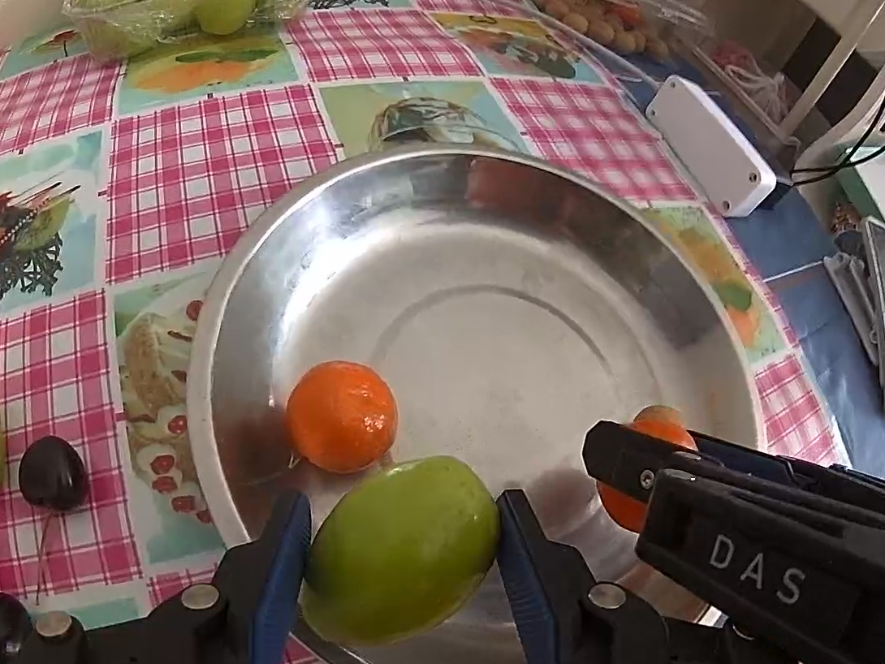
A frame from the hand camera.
- sensor-to-bowl at (x=519, y=306) distance (cm): 22
- width of the small orange at (x=343, y=416) (cm): 4
- the green mango at (x=406, y=548) range from camera (cm): 10
- 3D distance between the small orange at (x=343, y=416) and the bowl at (x=519, y=306) (cm): 11
- the small orange at (x=343, y=416) observed depth (cm): 15
